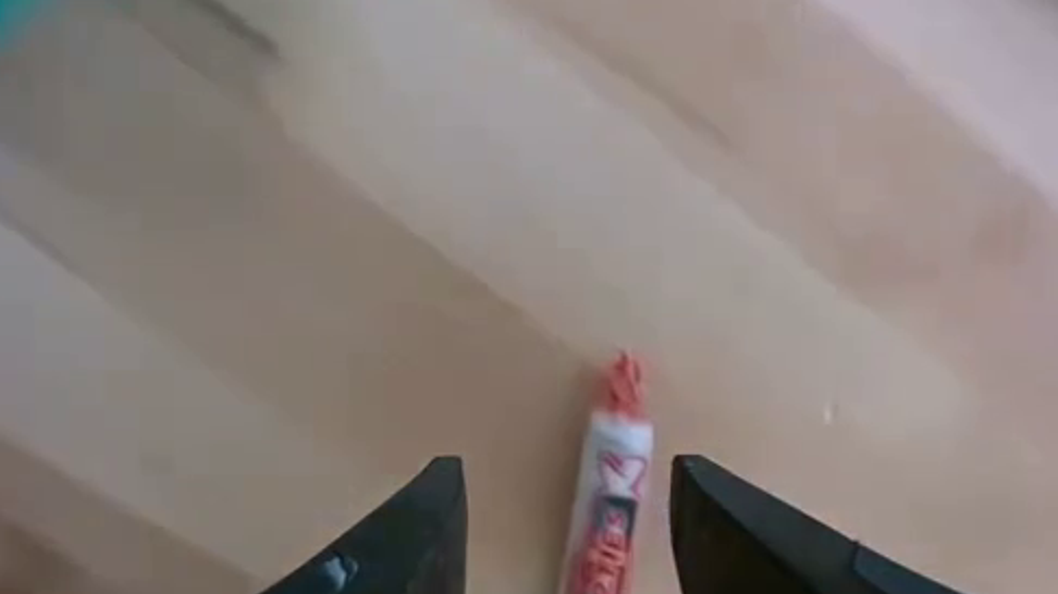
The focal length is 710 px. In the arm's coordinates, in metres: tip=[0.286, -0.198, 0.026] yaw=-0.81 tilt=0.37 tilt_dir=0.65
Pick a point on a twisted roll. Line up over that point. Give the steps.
Twisted roll: at (601, 558)
Where the gripper would land: (563, 468)
Error right in the image ≈ 0.007 m
Error up in the image ≈ -0.018 m
Image right, in the arm's axes = (cos(yaw), sin(yaw)) = (cos(-0.81), sin(-0.81)) = (0.689, -0.724)
Image up, in the arm's axes = (-sin(yaw), cos(yaw)) = (0.724, 0.689)
Move = error right × image right + error up × image up = 0.007 × (0.689, -0.724) + (-0.018) × (0.724, 0.689) = (-0.008, -0.017) m
Goal = tip + move = (0.286, -0.198) + (-0.008, -0.017) = (0.278, -0.215) m
Distance to move = √((-0.008)² + (-0.017)²) = 0.019 m
Lined up to begin with (within 0.02 m)? 0.019 < 0.02, so yes
